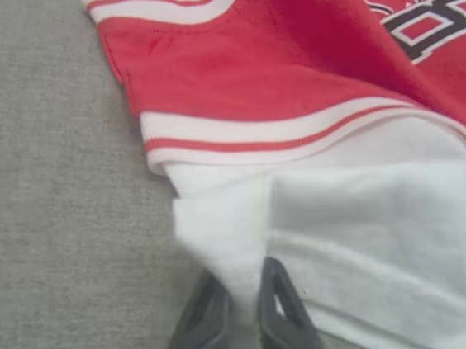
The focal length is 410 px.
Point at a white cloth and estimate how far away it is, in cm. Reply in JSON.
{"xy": [381, 218], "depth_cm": 10.4}
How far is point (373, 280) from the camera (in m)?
0.109
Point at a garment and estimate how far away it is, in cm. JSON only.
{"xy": [297, 34], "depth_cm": 16.9}
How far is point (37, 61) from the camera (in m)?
0.138
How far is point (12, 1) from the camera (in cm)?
15.4
